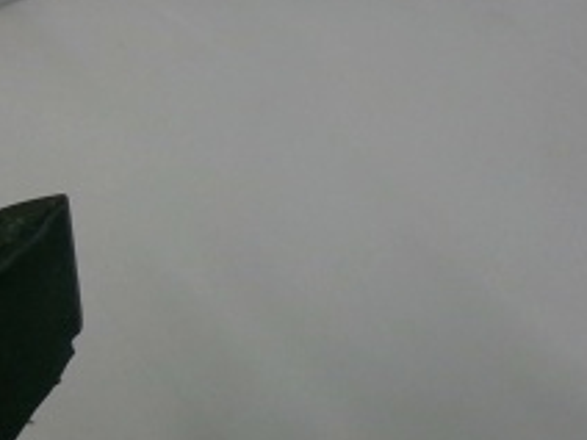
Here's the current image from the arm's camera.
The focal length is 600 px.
Check if the surface at (425,120) is closer to camera than the surface at (173,6). (yes/no)
Yes.
Find the distance between the surface at (78,184) and the camera. Round it. Don't use digits.
Twenty-three centimetres.
What distance is the surface at (175,361) from the camera at? Round it. Don't use digits.
Nineteen centimetres.
Measure how far the surface at (425,120) and the surface at (339,89) are from each other. Round it. Don't use digits.
Four centimetres.
Pick the farther one: the surface at (131,1) or the surface at (461,125).
The surface at (131,1).
